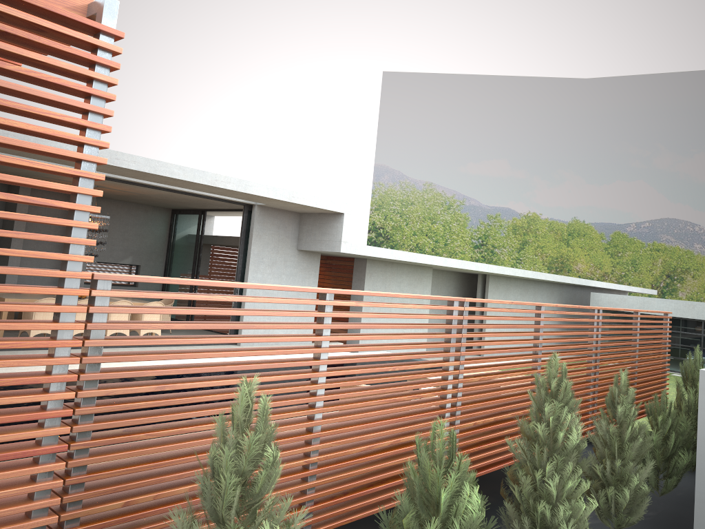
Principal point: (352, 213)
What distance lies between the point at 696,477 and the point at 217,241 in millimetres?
13019

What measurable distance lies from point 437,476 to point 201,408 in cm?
162

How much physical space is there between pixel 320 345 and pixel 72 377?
1.82 metres

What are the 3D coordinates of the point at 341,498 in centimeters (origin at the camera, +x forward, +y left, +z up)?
(455, 8, -213)

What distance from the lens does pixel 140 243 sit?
1726 cm

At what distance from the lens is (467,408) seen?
19.3 ft

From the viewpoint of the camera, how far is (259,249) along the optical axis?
14.3 m

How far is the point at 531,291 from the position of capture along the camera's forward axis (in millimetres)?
24989

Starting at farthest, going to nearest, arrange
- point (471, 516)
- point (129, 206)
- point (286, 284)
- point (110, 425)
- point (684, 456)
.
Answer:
point (129, 206) → point (286, 284) → point (684, 456) → point (471, 516) → point (110, 425)

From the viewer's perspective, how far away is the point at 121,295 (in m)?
3.24

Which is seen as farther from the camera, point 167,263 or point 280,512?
point 167,263

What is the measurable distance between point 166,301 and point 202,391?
1181 centimetres

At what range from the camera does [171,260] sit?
17.7 m

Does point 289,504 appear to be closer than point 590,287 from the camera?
Yes

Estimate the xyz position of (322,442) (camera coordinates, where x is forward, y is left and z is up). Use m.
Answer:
(4.44, 0.22, -1.67)

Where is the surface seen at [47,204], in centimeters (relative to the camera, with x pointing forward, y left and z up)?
(296, 149, 4)

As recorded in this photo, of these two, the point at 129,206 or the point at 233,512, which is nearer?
the point at 233,512

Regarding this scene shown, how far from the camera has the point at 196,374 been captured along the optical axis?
1001 cm

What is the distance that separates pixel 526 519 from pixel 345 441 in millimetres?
1918

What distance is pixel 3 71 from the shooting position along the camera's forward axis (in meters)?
2.86

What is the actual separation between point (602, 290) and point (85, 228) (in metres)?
31.5

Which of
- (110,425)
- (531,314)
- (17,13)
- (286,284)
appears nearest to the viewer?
(17,13)

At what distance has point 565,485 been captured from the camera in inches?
208
